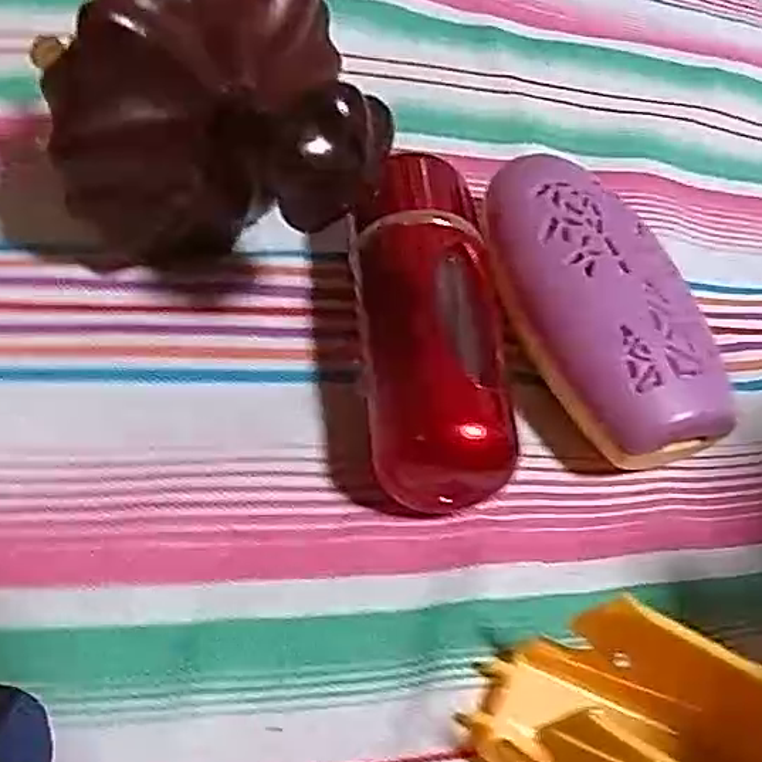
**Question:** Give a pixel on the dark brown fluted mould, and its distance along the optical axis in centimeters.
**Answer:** (192,98), 13.9 cm

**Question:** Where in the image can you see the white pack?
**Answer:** I can't spot any white pack.

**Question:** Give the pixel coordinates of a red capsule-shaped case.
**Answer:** (433,352)

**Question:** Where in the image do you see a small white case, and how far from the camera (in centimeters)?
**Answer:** I can't find the small white case in this picture.

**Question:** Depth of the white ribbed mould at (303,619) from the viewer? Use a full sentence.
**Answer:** I'd need a view that shows the white ribbed mould, and this one doesn't.

